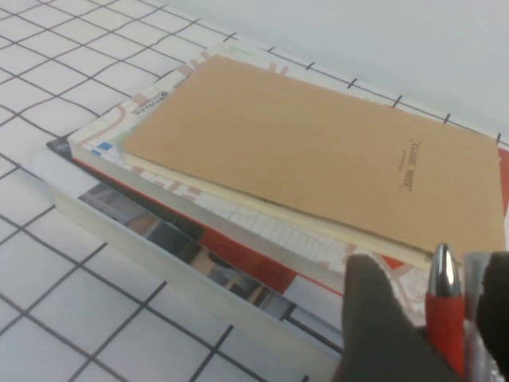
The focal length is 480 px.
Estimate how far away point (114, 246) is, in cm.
28.4
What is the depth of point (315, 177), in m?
0.27
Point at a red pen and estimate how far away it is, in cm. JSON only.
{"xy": [444, 306], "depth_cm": 14.9}
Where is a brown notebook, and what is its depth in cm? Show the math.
Location: (409, 179)
Endpoints: (161, 105), (502, 207)
Apparent size = sqrt((502 - 161)^2 + (207 - 105)^2) = 356 px
True size ≈ 20.8 cm
Depth = focal length * true size / apparent size = 480 * 20.8 / 356 = 28.0 cm
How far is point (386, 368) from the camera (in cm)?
6.7
